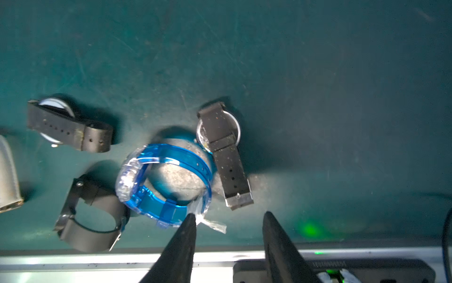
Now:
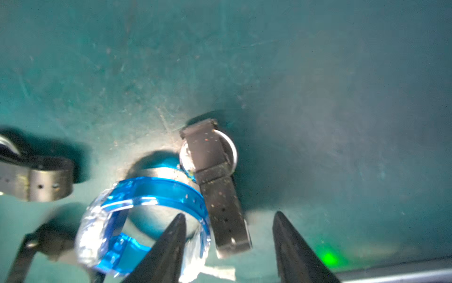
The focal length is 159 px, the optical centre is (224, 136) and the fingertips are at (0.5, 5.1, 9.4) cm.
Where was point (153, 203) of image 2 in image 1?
[174, 162]
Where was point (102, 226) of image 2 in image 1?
[135, 173]
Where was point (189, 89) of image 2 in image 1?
[205, 77]
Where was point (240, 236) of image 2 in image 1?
[243, 191]
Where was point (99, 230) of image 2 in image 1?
[133, 175]
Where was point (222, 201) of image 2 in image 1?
[230, 164]
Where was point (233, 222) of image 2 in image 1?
[238, 179]
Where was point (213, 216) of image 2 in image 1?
[222, 175]
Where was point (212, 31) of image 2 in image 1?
[227, 34]
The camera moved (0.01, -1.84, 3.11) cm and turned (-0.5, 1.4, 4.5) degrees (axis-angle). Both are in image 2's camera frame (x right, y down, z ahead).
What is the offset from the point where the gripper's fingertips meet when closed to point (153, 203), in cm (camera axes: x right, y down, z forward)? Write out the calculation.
In image 1: (174, 162)
Lens distortion: small
With the camera's turn undone = (174, 162) rotated by (0.5, -1.4, -4.5) degrees = (172, 165)
Parallax in y = 165 - 203 = -38 px
Pixels from centre = 165 - 136 = 29 px
Depth = (focal length · move down - pixels from centre · move ahead) / parallax = (159 · (-1.84) - 29 · 3.11) / (-38) = (-292.56 - 90.19) / (-38) = -382.75 / (-38) = 10.1 cm
Right of the camera ≈ -4.6 cm
Down from the camera ≈ 4.0 cm
Offset = (right, down, depth) - fingertips = (-4.6, 4.0, 10.1) - (0.5, 5.1, 9.4) = (-5.1, -1.1, 0.7) cm
Between the fingers? no
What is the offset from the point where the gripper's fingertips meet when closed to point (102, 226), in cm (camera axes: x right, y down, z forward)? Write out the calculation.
In image 1: (135, 173)
Lens distortion: small
With the camera's turn undone = (135, 173) rotated by (0.5, -1.4, -4.5) degrees = (133, 179)
Parallax in y = 179 - 226 = -47 px
Pixels from centre = 179 - 136 = 43 px
Depth = (focal length · move down - pixels from centre · move ahead) / parallax = (159 · (-1.84) - 43 · 3.11) / (-47) = (-292.56 - 133.73) / (-47) = -426.29 / (-47) = 9.1 cm
Right of the camera ≈ -7.0 cm
Down from the camera ≈ 4.8 cm
Offset = (right, down, depth) - fingertips = (-7.0, 4.8, 9.1) - (0.5, 5.1, 9.4) = (-7.5, -0.3, -0.3) cm
Between the fingers? no
